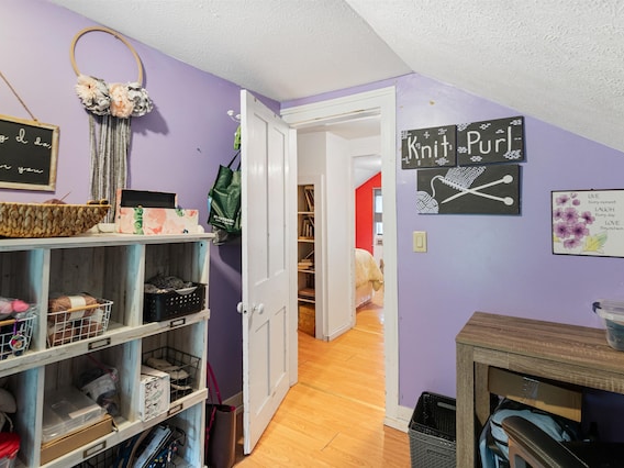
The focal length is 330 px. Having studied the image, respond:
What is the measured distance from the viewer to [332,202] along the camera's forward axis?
3736mm

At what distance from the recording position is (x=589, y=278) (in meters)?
1.58

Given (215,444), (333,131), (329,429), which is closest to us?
(215,444)

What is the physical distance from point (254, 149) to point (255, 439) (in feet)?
5.35

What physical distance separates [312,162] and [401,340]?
225 centimetres

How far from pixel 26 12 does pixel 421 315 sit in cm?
235

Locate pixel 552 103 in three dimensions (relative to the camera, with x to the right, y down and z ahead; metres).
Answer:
(0.94, -0.51, 1.29)

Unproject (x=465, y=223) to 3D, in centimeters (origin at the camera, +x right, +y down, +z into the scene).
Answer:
(87, -6, 187)

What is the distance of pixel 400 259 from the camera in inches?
81.1

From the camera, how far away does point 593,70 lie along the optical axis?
843 millimetres

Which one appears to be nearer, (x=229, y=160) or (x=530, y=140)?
(x=530, y=140)

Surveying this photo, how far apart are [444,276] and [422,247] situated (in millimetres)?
207

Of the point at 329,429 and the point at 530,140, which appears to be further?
the point at 329,429

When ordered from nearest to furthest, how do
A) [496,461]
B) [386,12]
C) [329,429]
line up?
[386,12], [496,461], [329,429]

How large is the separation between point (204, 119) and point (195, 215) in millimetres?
761

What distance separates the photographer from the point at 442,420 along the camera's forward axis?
181cm

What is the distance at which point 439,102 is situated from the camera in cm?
192

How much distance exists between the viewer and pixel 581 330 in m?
1.53

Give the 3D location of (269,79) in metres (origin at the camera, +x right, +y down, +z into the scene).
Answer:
(-0.27, -0.99, 2.13)

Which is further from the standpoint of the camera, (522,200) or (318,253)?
(318,253)

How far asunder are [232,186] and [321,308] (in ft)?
6.82

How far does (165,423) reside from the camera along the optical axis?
5.44 feet

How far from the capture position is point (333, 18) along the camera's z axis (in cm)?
145
